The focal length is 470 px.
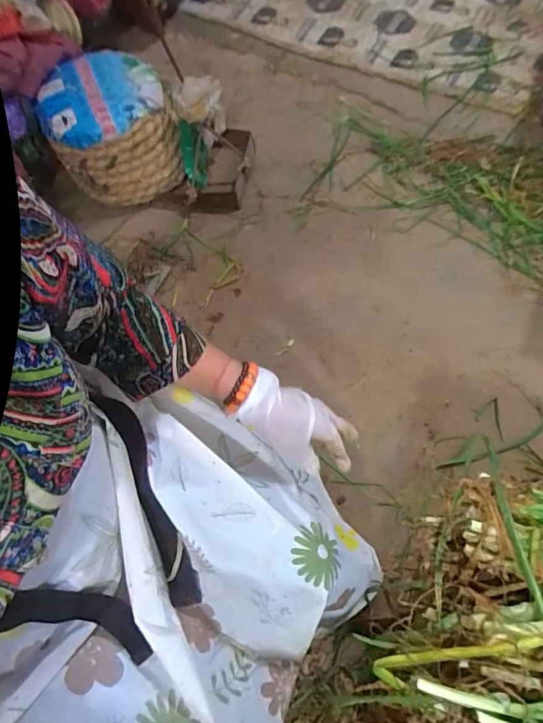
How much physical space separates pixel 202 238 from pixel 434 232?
1.978 ft

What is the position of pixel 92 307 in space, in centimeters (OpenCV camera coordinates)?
(-13.9, -4.2, 36.5)

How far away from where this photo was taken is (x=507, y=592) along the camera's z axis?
0.41 meters

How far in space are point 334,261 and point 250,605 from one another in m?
0.88

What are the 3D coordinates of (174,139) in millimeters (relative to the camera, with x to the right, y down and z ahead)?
(-243, -557, 1182)

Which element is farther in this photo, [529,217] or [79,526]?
[529,217]

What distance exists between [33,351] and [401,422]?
2.698 ft

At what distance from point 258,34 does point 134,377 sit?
1577mm

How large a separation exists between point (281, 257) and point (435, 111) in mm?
720

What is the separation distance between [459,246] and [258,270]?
0.51 metres

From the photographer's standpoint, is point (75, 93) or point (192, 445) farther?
point (75, 93)

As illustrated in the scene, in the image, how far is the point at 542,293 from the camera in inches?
43.24

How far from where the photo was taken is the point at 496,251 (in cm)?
116.2

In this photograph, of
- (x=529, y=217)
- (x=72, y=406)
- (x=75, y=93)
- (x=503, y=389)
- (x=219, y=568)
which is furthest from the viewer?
(x=529, y=217)

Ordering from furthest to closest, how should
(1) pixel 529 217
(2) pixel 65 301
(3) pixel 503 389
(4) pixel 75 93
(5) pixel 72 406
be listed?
(1) pixel 529 217 > (4) pixel 75 93 > (3) pixel 503 389 > (2) pixel 65 301 > (5) pixel 72 406

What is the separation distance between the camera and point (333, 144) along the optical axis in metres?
1.44

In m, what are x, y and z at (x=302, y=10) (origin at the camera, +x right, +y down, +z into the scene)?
(0.109, -1.251, 1.677)

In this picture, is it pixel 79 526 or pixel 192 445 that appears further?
pixel 192 445

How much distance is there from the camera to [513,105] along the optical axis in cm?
139.0

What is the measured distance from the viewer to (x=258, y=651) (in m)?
0.52

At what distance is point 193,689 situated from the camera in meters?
0.43

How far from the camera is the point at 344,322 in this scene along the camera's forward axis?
107.9 centimetres

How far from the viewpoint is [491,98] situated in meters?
1.42
